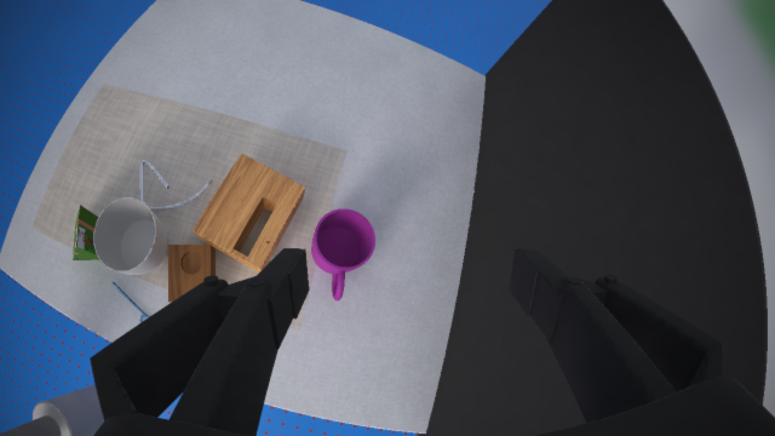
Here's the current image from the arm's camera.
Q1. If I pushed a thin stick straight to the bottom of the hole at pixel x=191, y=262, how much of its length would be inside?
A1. 6 millimeters

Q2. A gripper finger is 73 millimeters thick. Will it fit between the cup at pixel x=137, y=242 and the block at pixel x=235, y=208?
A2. nope

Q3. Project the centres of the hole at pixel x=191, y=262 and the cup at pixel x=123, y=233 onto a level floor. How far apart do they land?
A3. 94 millimeters

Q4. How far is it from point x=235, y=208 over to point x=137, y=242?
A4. 175 millimeters

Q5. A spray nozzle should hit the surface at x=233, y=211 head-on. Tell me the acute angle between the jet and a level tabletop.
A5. 90 degrees

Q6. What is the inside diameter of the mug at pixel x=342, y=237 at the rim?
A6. 75 millimeters

